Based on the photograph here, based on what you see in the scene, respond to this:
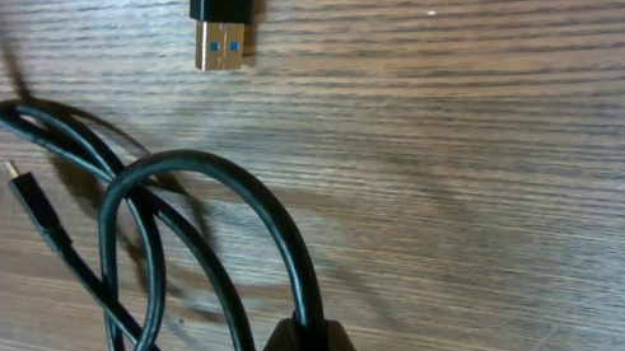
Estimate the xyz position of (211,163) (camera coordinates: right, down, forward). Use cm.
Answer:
(-2.4, -0.3, 9.7)

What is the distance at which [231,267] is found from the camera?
151 mm

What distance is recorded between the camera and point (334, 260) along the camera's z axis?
0.138 metres

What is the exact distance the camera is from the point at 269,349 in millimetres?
75

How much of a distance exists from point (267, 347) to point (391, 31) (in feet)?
0.260

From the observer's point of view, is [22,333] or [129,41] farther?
[22,333]

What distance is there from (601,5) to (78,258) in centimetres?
18.1

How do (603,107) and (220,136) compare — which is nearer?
(603,107)

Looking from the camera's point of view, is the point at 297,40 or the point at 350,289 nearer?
the point at 297,40

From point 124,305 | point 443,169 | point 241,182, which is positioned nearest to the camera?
point 241,182

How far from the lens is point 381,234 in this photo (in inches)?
5.10

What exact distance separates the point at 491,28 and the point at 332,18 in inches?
1.52

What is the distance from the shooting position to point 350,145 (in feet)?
0.393

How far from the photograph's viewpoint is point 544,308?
0.126 metres

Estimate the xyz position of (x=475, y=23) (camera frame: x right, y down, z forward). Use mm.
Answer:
(39, -36, 99)

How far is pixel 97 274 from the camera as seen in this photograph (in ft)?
0.561

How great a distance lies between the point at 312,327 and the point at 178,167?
0.170ft

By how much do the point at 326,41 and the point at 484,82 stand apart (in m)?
0.041

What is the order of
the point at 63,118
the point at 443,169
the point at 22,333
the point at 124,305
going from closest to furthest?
the point at 443,169, the point at 63,118, the point at 124,305, the point at 22,333

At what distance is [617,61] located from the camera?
0.095 meters

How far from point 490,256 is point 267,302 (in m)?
0.080

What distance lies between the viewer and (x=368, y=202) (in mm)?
126

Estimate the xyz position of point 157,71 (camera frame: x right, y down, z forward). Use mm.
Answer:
(-47, -31, 126)
